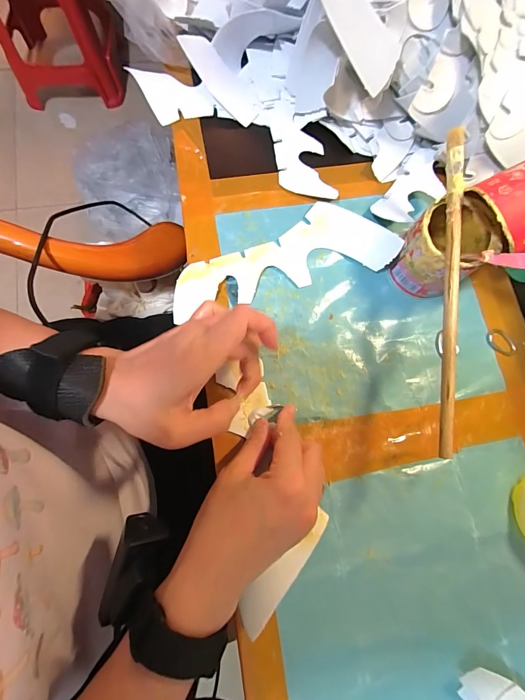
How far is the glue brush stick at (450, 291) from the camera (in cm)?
24.8
